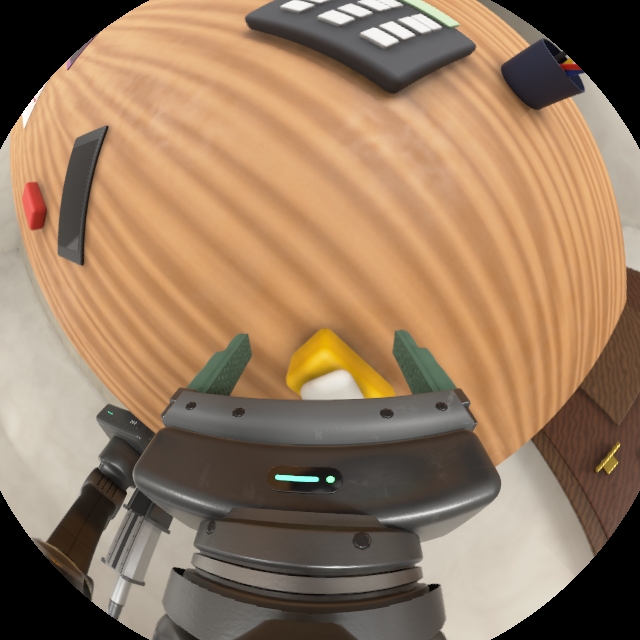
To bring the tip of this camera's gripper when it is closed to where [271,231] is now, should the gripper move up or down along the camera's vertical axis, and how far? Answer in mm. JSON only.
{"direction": "up", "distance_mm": 107}

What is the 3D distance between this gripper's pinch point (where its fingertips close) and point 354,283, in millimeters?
89

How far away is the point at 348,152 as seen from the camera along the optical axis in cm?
17.1

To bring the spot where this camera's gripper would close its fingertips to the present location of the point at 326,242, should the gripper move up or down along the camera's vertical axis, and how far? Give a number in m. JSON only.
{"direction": "up", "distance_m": 0.095}

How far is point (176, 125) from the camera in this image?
15.0cm

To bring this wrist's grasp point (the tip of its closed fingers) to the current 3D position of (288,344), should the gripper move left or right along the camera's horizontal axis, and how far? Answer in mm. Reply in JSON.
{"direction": "left", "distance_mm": 37}

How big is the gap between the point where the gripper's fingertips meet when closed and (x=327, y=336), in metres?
0.053

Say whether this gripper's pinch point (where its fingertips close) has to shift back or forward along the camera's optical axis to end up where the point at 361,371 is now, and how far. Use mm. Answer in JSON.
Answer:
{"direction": "forward", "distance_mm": 50}

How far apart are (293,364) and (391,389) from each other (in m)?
0.124

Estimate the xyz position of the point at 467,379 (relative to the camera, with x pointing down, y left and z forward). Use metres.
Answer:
(0.089, -0.220, 0.266)

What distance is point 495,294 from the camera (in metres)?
0.217

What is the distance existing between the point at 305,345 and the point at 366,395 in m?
0.082

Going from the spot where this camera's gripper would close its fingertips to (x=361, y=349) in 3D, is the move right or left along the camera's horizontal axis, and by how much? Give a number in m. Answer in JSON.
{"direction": "right", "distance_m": 0.048}

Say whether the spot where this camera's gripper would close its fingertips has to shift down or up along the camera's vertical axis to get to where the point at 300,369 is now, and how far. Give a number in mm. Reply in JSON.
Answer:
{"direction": "down", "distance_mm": 28}

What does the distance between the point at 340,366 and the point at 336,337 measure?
44mm

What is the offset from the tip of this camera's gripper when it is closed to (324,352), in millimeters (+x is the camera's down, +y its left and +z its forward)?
(10, -3, 27)

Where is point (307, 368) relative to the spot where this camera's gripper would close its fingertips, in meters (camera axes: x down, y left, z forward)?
(0.026, 0.012, 0.031)

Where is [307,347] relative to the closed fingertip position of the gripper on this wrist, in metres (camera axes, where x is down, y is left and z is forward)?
(0.010, 0.014, 0.059)

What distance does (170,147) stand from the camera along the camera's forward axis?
0.162 m

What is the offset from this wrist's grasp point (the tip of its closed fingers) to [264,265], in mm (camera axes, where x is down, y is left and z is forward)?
(-75, 59, 55)
